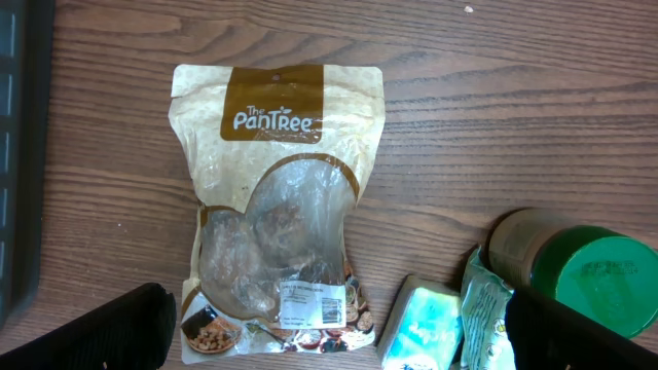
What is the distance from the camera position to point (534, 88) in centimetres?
25.9

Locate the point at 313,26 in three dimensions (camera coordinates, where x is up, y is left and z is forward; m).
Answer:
(0.121, 0.013, 0.251)

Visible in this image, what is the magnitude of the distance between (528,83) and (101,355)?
0.300 m

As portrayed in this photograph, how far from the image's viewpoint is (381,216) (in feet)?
0.884

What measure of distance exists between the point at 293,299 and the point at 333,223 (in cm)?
6.3

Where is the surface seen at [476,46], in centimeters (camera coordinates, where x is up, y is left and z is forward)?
(10.7, -11.2, 25.5)

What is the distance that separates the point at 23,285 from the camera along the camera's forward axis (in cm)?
25.2

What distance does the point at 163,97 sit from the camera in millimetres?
255

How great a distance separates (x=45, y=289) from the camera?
0.272m

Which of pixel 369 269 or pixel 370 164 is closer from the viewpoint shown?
pixel 370 164

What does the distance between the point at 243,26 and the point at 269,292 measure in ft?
0.653

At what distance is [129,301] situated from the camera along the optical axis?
7.8cm

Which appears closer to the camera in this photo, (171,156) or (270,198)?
(270,198)

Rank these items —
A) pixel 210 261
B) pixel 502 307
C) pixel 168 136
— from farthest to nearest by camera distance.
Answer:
1. pixel 168 136
2. pixel 210 261
3. pixel 502 307

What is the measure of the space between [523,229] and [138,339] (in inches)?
9.53

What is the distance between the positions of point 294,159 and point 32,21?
20.2cm

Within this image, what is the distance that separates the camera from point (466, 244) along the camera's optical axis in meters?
0.274

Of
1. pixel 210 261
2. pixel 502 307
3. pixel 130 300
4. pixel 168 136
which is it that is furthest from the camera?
pixel 168 136

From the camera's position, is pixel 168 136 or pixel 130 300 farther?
pixel 168 136

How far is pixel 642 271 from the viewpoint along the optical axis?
19.1 cm

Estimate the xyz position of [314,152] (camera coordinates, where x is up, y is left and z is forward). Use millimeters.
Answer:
(23, 11, 231)

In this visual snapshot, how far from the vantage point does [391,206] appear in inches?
10.57

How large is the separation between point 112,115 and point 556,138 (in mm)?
350
